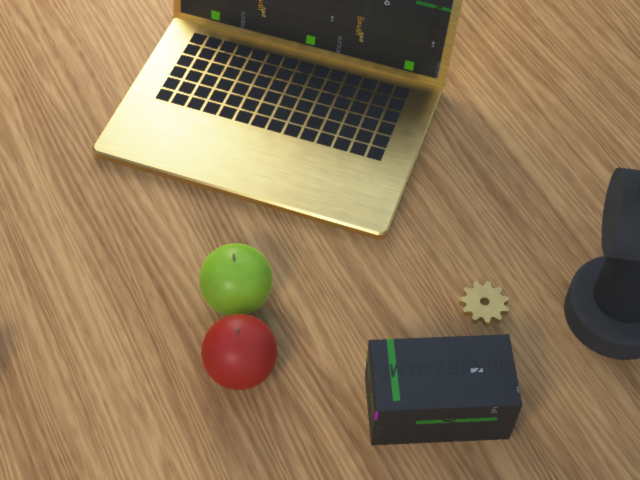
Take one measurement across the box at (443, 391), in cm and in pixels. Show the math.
Actual size ≈ 9.4 cm
Edges: (441, 337), (445, 441)
Apparent size = sqrt((445 - 441)^2 + (441 - 337)^2) = 104 px
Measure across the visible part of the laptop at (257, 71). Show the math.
Actual size ≈ 33.0 cm
Edges: (158, 43), (430, 122)
Apparent size = sqrt((430 - 158)^2 + (122 - 43)^2) = 283 px
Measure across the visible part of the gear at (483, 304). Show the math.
Actual size ≈ 4.5 cm
Edges: (459, 304), (505, 304)
Apparent size = 505 - 459 = 46 px
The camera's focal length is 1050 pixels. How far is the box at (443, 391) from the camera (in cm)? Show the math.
Depth = focal length * actual size / apparent size = 1050 * 9.4 / 104 = 94.9 cm
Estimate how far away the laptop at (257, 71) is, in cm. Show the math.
Depth = focal length * actual size / apparent size = 1050 * 33.0 / 283 = 122.4 cm
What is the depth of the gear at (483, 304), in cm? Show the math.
Depth = focal length * actual size / apparent size = 1050 * 4.5 / 46 = 102.7 cm
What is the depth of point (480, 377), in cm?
90.2
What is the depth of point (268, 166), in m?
1.11
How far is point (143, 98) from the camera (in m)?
1.16
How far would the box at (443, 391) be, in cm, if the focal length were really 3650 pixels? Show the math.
Depth = focal length * actual size / apparent size = 3650 * 9.4 / 104 = 329.9 cm
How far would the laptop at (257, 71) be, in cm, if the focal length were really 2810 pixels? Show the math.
Depth = focal length * actual size / apparent size = 2810 * 33.0 / 283 = 327.7 cm
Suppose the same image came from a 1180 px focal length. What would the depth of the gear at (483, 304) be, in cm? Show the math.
Depth = focal length * actual size / apparent size = 1180 * 4.5 / 46 = 115.4 cm
